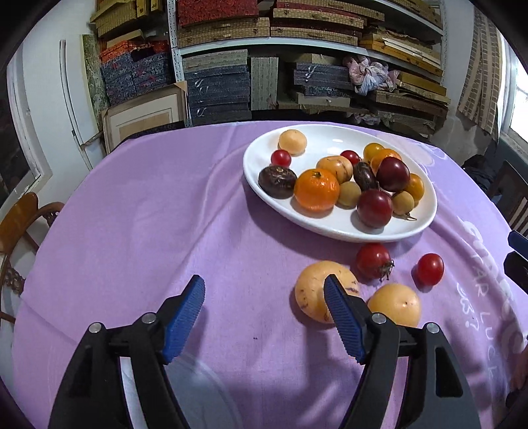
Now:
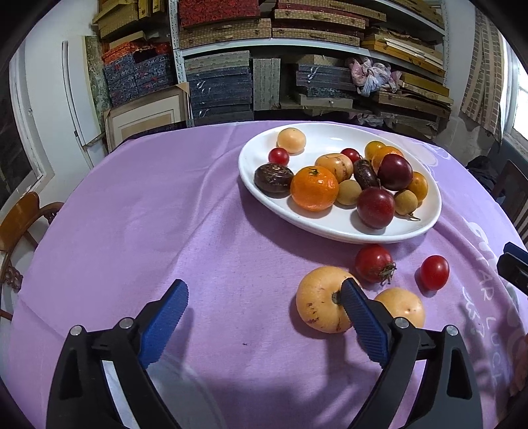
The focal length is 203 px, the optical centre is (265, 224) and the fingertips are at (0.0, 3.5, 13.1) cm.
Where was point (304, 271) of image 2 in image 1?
[308, 268]
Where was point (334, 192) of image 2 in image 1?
[336, 194]
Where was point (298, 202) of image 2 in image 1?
[301, 203]
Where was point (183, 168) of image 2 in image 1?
[186, 169]
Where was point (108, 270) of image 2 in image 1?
[117, 270]
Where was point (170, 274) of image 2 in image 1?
[183, 273]
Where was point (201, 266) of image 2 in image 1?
[211, 265]
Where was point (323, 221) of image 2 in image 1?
[326, 221]
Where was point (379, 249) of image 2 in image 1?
[378, 247]
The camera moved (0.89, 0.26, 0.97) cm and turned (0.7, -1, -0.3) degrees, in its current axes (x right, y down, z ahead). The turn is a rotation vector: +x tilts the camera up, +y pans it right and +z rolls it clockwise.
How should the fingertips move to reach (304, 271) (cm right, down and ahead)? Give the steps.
Same point in image 1: (308, 268)
Lens distortion: small
Corrected for the turn = (308, 268) rotated by (-0.7, 1, 0.3) degrees = (312, 271)
Shift in x = 312 - 304 = 8 px, too small to triangulate
Depth by eye ≈ 16.5 cm
Right of the camera ≈ 3.3 cm
Down from the camera ≈ 3.9 cm
From the fingertips = (right, down, depth) - fingertips = (3.3, 3.9, 16.5) - (0.0, 3.5, 13.1) = (3.3, 0.4, 3.4) cm
Would the fingertips close on that exact spot? no
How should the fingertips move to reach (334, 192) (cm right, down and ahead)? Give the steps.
Same point in image 1: (336, 194)
Lens distortion: small
Corrected for the turn = (336, 194) rotated by (-0.7, 1, 0.3) degrees = (340, 197)
Shift in x = 340 - 334 = 6 px, too small to triangulate
Depth by eye ≈ 18.3 cm
Right of the camera ≈ 6.6 cm
Down from the camera ≈ -3.0 cm
From the fingertips = (right, down, depth) - fingertips = (6.6, -3.0, 18.3) - (0.0, 3.5, 13.1) = (6.6, -6.5, 5.2) cm
Would the fingertips close on that exact spot? no
